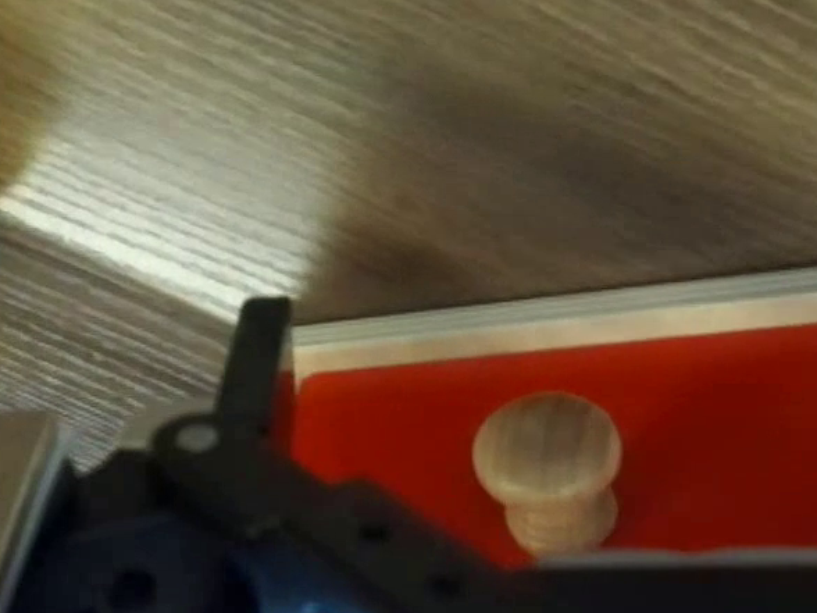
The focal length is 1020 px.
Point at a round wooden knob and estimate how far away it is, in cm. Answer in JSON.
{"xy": [548, 446], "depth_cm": 16.1}
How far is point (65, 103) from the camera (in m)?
0.21
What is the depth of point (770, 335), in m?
0.20
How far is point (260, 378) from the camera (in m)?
0.13
